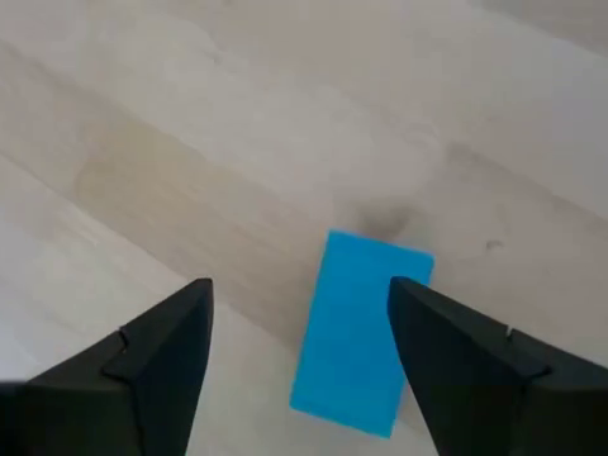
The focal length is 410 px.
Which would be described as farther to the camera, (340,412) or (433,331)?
(340,412)

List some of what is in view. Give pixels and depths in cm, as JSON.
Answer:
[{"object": "bright blue block", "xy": [356, 331], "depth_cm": 13.2}]

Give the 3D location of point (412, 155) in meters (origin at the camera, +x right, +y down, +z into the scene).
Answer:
(0.038, -0.026, 0.151)

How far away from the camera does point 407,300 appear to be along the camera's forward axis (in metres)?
0.097

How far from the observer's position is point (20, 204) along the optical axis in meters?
0.177

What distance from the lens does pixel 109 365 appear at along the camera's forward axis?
6.0 centimetres

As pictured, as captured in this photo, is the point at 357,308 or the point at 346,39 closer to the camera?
the point at 357,308

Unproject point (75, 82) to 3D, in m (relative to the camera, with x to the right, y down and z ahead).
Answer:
(-0.102, -0.064, 0.174)

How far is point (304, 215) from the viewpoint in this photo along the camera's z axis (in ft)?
0.515

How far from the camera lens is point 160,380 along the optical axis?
0.067 meters

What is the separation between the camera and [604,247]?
14.2 centimetres

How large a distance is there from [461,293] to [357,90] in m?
0.082

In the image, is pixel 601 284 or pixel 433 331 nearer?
pixel 433 331

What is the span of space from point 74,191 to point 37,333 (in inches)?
2.60

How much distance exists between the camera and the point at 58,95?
0.175 metres

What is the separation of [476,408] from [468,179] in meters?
0.094

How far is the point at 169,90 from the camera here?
0.547 feet
